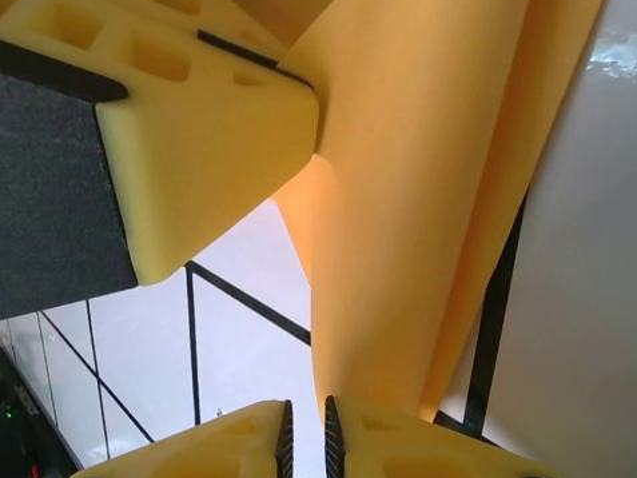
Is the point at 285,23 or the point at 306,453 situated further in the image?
the point at 306,453

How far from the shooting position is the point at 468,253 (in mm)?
89

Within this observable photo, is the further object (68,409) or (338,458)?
(68,409)

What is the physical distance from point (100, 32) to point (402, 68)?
0.044 meters

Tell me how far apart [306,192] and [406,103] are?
0.034 metres

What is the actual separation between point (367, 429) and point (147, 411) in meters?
0.173

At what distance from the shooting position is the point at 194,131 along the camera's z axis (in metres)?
0.074

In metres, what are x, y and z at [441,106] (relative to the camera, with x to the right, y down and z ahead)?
(0.017, -0.019, 0.075)

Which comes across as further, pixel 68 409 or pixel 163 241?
pixel 68 409

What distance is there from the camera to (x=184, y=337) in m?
0.180

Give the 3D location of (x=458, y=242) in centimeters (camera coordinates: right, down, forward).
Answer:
(2.2, 0.1, 8.5)

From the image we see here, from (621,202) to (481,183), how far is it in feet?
0.065

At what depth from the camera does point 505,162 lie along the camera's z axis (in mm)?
81

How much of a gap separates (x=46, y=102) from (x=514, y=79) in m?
0.064

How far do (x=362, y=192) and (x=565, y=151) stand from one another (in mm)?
31

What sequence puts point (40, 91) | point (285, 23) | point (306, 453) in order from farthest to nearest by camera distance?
1. point (306, 453)
2. point (285, 23)
3. point (40, 91)

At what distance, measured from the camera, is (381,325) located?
9.4cm

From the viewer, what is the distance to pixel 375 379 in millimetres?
98

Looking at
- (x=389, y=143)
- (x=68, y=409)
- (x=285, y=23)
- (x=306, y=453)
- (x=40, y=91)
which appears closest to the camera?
(x=40, y=91)

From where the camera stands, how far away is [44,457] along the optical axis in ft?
1.288

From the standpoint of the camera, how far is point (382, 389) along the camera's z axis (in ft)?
0.322

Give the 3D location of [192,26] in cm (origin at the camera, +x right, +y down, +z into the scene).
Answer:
(-2.1, -3.6, 8.7)

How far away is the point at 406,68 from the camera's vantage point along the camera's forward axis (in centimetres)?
7.5
